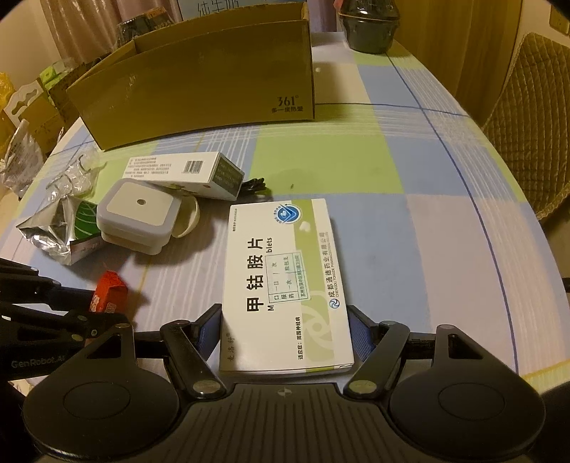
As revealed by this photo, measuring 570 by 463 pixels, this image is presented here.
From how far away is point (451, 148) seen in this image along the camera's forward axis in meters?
0.256

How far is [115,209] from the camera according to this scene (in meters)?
0.170

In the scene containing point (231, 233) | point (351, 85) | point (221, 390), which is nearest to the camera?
point (221, 390)

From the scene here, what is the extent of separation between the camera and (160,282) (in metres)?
0.197

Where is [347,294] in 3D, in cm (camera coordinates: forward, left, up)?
(17.7, -4.4, -3.4)

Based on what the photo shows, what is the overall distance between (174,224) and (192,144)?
158 mm

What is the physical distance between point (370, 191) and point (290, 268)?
126mm

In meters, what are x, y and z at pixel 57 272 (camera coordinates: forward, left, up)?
(0.213, 0.250, -0.030)

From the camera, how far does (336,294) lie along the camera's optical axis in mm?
134

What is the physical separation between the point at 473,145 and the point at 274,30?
27.0 cm

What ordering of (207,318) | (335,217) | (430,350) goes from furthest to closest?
(335,217) > (207,318) > (430,350)

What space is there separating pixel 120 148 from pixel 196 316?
0.313 meters

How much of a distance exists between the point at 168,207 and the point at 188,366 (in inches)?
6.35

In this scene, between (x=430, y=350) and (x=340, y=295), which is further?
(x=340, y=295)

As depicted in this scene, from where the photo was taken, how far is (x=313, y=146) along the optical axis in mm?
271

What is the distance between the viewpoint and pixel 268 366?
11.4cm

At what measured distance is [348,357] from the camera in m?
0.114

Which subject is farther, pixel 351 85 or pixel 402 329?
pixel 351 85

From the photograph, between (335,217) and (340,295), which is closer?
(340,295)

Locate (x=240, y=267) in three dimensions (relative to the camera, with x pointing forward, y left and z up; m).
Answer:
(0.148, 0.025, -0.013)

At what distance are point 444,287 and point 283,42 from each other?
0.267 m

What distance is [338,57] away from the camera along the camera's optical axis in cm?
42.4

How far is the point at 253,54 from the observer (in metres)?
0.224
